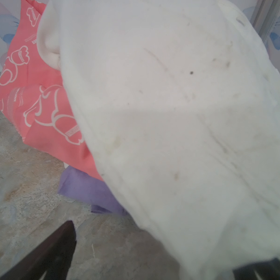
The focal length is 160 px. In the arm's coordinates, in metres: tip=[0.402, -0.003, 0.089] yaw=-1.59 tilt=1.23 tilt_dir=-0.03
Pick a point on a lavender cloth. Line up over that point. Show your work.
Lavender cloth: at (88, 191)
Where the gripper would land: (147, 256)
Offset right in the picture ≈ -0.062 m
Offset up in the picture ≈ 0.049 m
Picture right, in the arm's axes = (cos(yaw), sin(yaw)) = (cos(-1.59), sin(-1.59)) = (-0.019, -1.000)
Picture up, in the arm's axes = (-sin(yaw), cos(yaw)) = (1.000, -0.019)
Move = offset right × picture right + offset up × picture up = -0.062 × (-0.019, -1.000) + 0.049 × (1.000, -0.019) = (0.050, 0.061) m
New position = tip + move = (0.402, -0.003) + (0.050, 0.061) = (0.452, 0.058) m
Distance to move = √(0.050² + 0.061²) = 0.079 m
Already lined up (within 0.02 m)? 0.079 ≥ 0.02, so no
